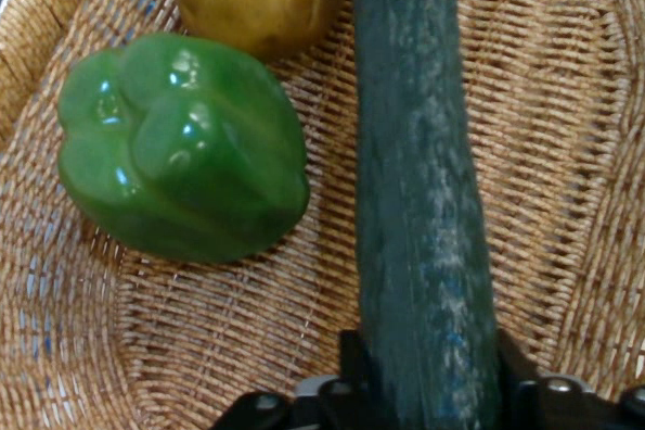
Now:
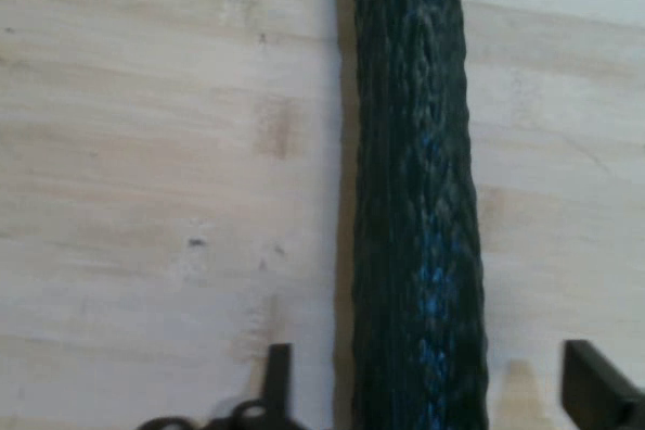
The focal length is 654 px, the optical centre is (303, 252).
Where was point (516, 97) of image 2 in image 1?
out of view
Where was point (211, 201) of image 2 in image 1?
out of view
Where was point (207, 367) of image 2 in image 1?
out of view
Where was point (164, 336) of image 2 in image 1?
out of view
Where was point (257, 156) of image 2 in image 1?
out of view
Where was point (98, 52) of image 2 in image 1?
out of view
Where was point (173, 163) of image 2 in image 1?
out of view
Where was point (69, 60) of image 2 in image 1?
out of view
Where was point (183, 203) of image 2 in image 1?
out of view
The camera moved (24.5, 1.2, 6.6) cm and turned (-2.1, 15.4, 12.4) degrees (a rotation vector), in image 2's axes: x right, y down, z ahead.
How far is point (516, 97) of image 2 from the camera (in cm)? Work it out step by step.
In image 1: out of view, so can't triangulate
Depth: about 24.1 cm
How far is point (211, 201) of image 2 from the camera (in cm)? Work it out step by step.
In image 1: out of view, so can't triangulate
Depth: about 22.4 cm
